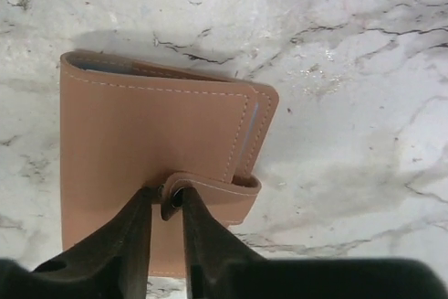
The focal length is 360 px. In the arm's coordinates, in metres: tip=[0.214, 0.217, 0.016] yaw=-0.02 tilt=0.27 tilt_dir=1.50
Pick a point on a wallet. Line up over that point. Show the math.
Wallet: pixel (164, 128)
Spot straight below the gripper: (164, 195)
Offset right in the image ≈ 0.000 m
Offset up in the image ≈ 0.032 m
Image right, in the arm's axes = (cos(yaw), sin(yaw)) = (cos(-0.02), sin(-0.02)) = (1.000, -0.020)
Image up, in the arm's axes = (-sin(yaw), cos(yaw)) = (0.020, 1.000)
Move = offset right × image right + offset up × image up = 0.000 × (1.000, -0.020) + 0.032 × (0.020, 1.000) = (0.001, 0.032) m
Goal = tip + move = (0.214, 0.217) + (0.001, 0.032) = (0.215, 0.249) m
Distance to move = √(0.001² + 0.032²) = 0.032 m
Lined up already (within 0.02 m)? 0.032 ≥ 0.02, so no
